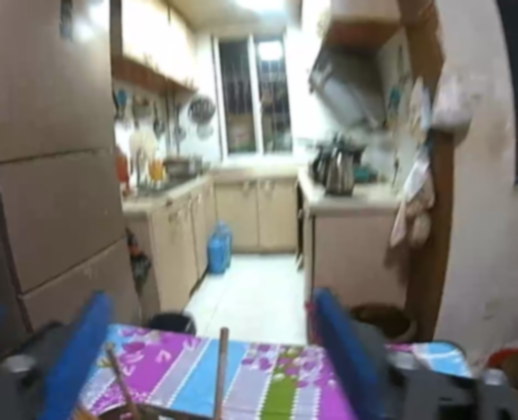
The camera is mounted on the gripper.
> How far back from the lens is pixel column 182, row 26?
9 feet.
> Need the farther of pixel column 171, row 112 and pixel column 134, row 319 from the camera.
Pixel column 171, row 112.
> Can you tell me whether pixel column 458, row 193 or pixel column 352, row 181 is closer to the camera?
Pixel column 458, row 193.
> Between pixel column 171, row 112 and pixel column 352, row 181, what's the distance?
8 feet.
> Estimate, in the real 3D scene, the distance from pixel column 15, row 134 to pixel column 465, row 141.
5 feet.
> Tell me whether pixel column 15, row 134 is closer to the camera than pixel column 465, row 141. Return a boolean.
True
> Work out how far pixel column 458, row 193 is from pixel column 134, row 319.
5 feet.
